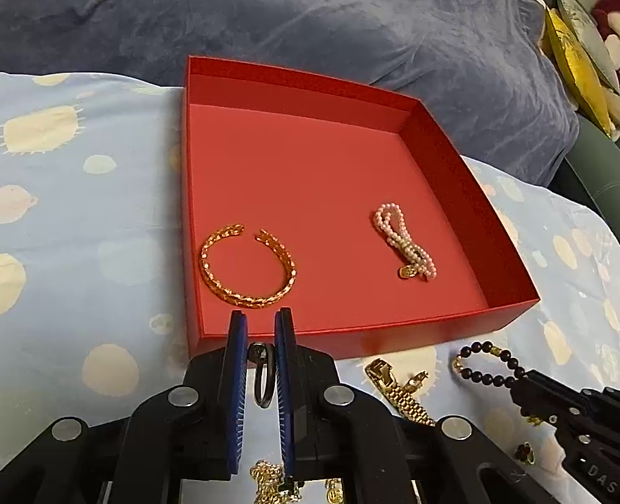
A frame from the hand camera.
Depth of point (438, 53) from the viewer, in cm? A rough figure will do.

78cm

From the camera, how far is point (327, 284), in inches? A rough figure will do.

10in

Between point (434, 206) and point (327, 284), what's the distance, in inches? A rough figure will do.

6in

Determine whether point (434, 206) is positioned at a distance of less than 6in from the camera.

No

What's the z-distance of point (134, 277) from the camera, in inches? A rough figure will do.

8in

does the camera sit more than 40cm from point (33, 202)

No

